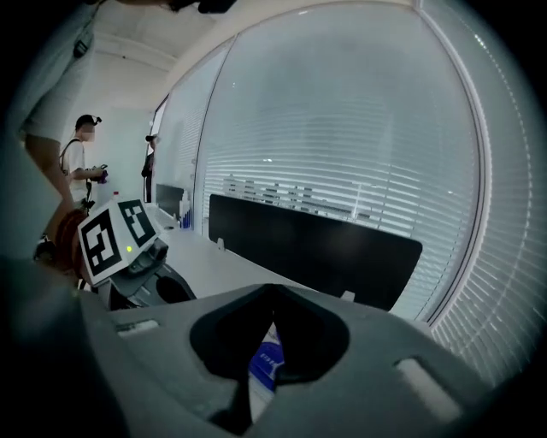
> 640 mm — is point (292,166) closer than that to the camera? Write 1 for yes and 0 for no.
1
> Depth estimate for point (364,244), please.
307 mm
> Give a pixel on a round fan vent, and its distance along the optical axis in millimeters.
I can't tell, because I don't see any round fan vent.
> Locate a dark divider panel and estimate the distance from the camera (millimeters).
(315,248), 382 mm
